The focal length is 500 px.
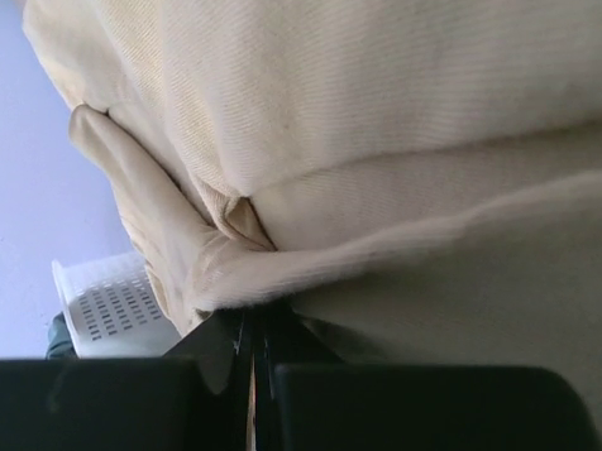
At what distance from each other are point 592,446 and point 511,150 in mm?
39

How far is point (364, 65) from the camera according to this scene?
68mm

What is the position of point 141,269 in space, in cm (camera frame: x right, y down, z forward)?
(-17.8, 4.9, 54.0)

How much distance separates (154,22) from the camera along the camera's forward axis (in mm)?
117

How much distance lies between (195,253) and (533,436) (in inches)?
5.18

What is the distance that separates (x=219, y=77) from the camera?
0.097 meters

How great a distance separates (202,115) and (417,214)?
0.194ft

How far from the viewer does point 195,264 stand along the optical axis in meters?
0.149

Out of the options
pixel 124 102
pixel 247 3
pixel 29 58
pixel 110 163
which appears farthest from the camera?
pixel 29 58

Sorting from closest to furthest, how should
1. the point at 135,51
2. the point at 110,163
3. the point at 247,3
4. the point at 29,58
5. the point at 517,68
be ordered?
the point at 517,68, the point at 247,3, the point at 135,51, the point at 110,163, the point at 29,58

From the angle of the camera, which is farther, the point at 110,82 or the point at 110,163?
the point at 110,163

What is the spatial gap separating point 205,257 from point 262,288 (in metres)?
0.042

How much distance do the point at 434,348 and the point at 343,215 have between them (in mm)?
29

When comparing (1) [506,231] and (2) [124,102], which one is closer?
(1) [506,231]

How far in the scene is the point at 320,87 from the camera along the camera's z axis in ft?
0.252

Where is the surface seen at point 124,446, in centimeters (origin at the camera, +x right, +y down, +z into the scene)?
(-1.1, 1.4, 3.1)

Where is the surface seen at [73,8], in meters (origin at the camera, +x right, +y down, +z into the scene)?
(-0.084, -0.081, 0.177)

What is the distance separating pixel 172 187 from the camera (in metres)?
0.183

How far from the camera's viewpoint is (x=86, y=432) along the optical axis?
1.22 inches

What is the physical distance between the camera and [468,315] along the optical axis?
8.0cm

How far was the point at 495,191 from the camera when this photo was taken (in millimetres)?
68
